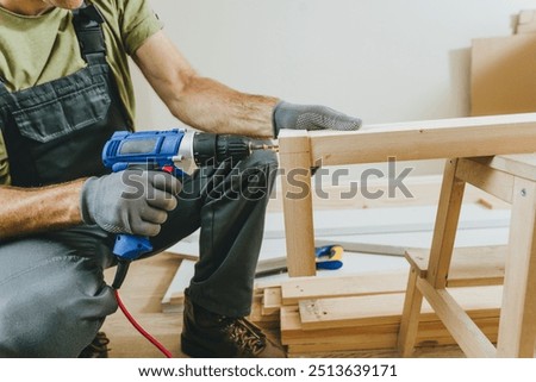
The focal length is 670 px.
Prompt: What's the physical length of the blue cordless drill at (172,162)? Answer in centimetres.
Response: 30

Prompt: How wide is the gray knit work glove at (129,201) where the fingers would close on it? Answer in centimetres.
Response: 12

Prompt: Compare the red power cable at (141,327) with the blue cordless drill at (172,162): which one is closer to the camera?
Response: blue cordless drill

